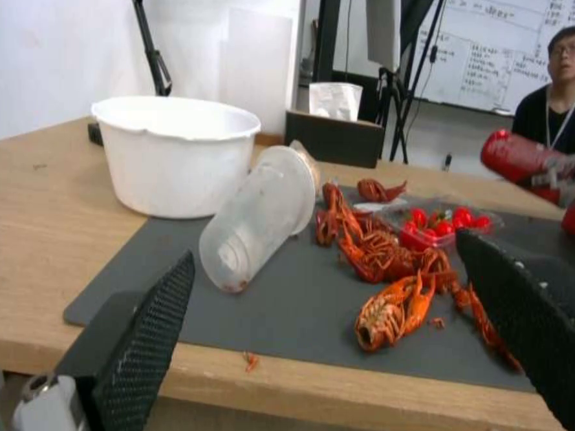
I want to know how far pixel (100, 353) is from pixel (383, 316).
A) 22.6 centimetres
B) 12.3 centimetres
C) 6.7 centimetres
A) 22.6 centimetres
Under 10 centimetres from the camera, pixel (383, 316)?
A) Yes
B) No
B) No
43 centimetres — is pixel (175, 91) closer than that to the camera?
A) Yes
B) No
B) No
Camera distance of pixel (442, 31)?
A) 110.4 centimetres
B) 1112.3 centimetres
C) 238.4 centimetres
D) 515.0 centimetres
C) 238.4 centimetres
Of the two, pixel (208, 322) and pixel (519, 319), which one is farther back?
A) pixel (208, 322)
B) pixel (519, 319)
A) pixel (208, 322)
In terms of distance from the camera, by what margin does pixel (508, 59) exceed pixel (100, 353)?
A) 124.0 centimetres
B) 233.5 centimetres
B) 233.5 centimetres
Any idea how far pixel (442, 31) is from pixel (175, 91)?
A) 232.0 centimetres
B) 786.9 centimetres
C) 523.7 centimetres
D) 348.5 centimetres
A) 232.0 centimetres
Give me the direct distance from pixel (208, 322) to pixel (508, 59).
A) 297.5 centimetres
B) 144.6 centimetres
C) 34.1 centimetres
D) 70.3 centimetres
A) 297.5 centimetres
